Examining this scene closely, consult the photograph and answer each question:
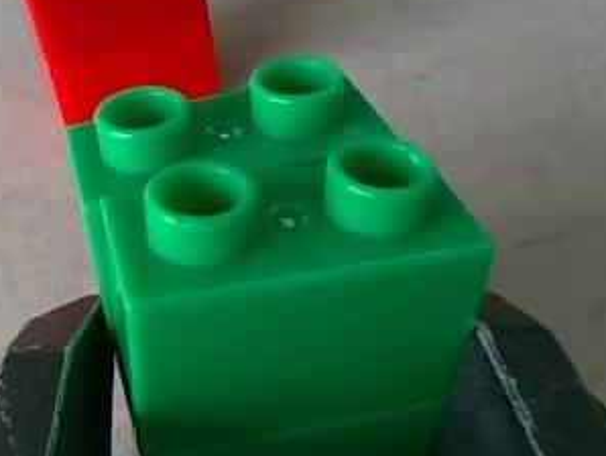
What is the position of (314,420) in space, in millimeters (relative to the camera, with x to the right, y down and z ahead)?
(1, 20, 83)

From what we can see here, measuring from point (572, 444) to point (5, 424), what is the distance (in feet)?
0.158

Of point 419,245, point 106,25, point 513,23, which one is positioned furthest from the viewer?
point 513,23

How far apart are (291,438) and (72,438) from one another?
24 millimetres

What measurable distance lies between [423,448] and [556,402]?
0.023 metres

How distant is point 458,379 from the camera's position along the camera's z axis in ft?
0.274

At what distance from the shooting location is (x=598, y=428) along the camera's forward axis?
7.0 cm

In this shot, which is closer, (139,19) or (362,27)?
(139,19)

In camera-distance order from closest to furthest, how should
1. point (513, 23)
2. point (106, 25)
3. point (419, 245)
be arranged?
1. point (419, 245)
2. point (106, 25)
3. point (513, 23)

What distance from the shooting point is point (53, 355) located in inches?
3.11

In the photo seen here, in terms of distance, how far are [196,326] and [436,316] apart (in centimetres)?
2.3

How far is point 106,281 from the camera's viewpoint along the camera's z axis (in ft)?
0.261

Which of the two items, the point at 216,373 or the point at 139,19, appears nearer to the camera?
the point at 216,373

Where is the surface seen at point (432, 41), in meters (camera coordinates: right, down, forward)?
(0.026, -0.038, 0.172)

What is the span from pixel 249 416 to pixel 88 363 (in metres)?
0.019

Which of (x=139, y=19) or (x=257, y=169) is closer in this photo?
(x=257, y=169)

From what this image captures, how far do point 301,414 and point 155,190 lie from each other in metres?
0.028

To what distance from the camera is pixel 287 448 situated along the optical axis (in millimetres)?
86

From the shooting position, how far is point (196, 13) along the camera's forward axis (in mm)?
145

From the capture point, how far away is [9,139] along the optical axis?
0.156 meters

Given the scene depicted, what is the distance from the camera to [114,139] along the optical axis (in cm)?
8.3

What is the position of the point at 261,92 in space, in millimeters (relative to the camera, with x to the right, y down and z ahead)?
(-5, -15, 88)

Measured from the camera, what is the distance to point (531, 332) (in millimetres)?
82
